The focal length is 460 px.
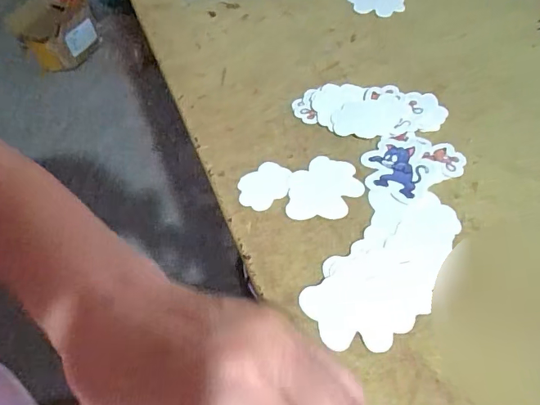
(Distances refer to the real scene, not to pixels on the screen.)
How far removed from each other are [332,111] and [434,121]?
85 mm

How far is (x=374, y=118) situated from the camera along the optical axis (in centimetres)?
37.3

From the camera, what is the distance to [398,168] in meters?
0.342

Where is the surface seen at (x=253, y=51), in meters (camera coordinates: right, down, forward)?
(-0.016, -0.155, 0.464)

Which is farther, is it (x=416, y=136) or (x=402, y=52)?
(x=402, y=52)

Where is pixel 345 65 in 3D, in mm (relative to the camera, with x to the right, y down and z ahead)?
(73, -132, 431)

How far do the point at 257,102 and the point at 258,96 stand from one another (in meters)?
0.011

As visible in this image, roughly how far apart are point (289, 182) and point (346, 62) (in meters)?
0.161

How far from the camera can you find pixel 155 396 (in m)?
0.165

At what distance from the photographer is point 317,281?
293mm

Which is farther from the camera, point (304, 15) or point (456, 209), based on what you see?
point (304, 15)

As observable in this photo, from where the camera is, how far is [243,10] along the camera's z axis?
19.95 inches

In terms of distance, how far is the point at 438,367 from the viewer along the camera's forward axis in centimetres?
25.5

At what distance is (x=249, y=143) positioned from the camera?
37.6 cm

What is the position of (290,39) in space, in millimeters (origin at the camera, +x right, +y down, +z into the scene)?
(22, -169, 466)

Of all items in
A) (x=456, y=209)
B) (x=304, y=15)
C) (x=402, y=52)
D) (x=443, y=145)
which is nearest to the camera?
(x=456, y=209)

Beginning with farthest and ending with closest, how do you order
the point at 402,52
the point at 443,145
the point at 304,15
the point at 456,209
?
the point at 304,15, the point at 402,52, the point at 443,145, the point at 456,209

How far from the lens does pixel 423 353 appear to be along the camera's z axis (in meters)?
0.261

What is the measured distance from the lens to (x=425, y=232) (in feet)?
1.008

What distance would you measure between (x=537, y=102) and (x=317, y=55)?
205 millimetres

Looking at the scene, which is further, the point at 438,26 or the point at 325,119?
the point at 438,26

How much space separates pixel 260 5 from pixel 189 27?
0.274ft
